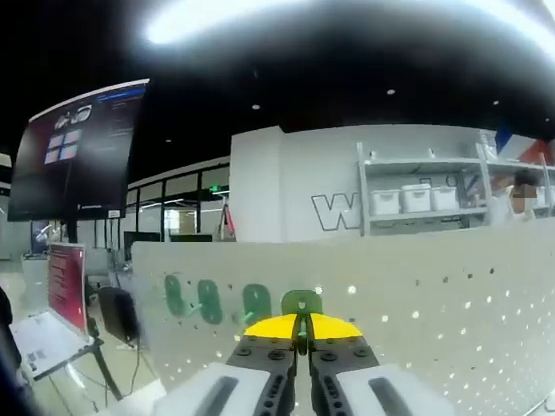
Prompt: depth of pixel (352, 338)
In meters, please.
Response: Around 0.073 meters.

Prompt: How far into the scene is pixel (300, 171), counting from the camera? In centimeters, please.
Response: Estimated at 281.1 centimeters.

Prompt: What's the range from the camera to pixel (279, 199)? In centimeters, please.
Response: Around 269.5 centimeters.

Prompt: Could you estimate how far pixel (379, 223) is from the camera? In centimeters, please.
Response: It's about 207.1 centimeters away.

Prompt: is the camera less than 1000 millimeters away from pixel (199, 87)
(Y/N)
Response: N.

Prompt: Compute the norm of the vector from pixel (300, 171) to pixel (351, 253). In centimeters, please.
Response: I get 273.0 centimeters.

